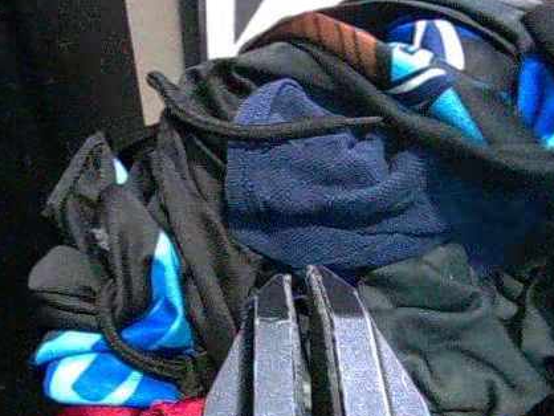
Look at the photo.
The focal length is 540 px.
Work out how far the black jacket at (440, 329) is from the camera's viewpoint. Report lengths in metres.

~0.196 metres

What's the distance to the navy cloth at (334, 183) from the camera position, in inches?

~7.4 inches

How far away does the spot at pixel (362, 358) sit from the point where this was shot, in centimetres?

~8.1 centimetres

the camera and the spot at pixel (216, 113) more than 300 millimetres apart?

No

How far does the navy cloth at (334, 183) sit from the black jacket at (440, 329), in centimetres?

~6.5 centimetres

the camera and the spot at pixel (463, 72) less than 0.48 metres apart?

Yes

